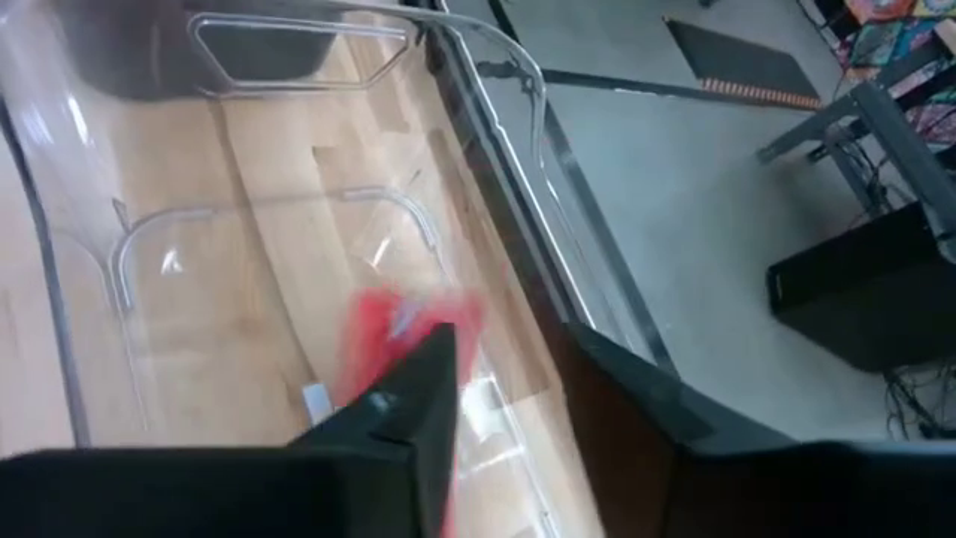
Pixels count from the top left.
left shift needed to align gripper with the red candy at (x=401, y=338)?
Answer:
yes
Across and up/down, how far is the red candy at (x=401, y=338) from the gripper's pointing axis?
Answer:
Move the gripper 45 mm to the left and 53 mm down.
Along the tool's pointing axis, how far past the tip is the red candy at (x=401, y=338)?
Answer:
It's 102 mm.
